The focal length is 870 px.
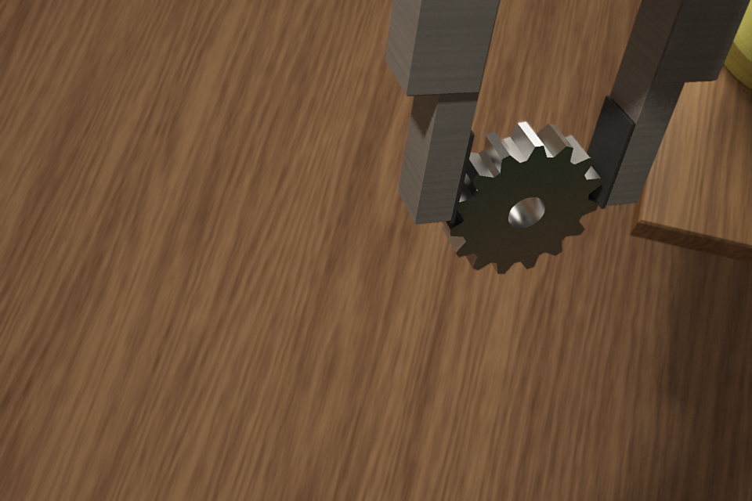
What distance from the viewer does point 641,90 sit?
281mm

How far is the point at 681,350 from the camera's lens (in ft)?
5.128

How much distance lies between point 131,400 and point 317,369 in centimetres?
33.0

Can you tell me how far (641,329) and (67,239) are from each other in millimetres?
1083

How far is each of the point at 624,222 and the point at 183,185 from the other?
0.855 m

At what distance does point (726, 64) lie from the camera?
75.0 centimetres

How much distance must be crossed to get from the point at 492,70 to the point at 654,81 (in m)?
1.556

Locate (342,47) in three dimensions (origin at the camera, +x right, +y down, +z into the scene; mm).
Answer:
(-70, -425, 1812)

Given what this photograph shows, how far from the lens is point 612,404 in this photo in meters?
1.525

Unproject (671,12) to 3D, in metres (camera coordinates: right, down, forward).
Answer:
(0.090, -0.072, 0.263)

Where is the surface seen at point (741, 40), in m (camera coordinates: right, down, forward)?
(0.306, -0.176, 0.725)

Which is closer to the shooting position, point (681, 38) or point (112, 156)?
point (681, 38)

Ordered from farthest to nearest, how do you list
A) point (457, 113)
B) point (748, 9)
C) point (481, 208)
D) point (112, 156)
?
point (112, 156)
point (748, 9)
point (481, 208)
point (457, 113)

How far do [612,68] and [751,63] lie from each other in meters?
1.107

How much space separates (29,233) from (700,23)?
1579mm

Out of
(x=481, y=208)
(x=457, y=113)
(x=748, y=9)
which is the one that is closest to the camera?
(x=457, y=113)

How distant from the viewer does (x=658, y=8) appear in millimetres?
268

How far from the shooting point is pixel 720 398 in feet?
5.019

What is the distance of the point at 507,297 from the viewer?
1.601 m

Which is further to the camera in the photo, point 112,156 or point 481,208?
point 112,156

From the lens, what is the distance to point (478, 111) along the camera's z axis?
1.753 meters

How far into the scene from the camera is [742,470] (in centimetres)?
148.2

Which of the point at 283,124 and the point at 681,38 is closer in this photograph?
the point at 681,38
